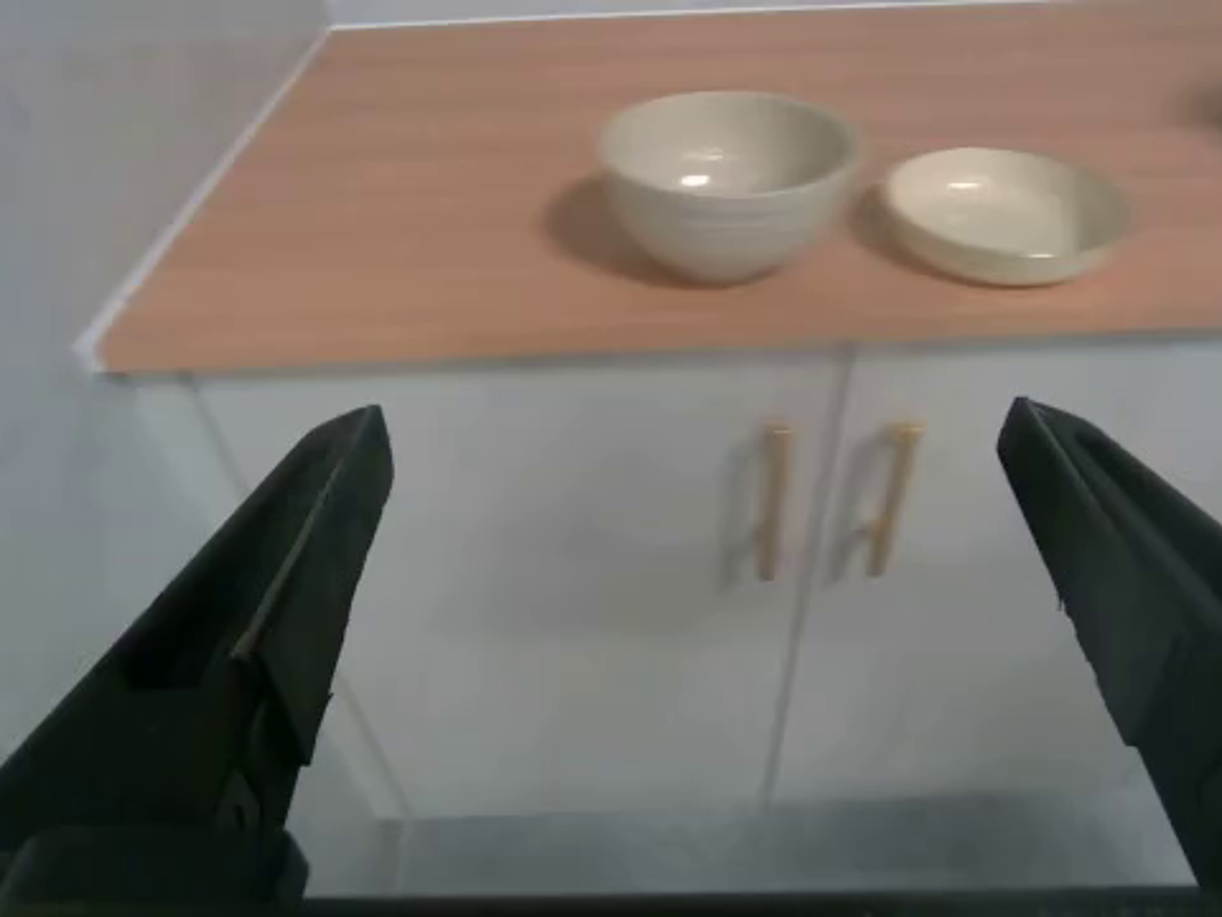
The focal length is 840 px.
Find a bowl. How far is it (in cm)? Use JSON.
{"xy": [729, 164], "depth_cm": 48.7}
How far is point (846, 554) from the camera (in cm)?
56.1
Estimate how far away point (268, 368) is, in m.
0.44
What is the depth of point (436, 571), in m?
0.57
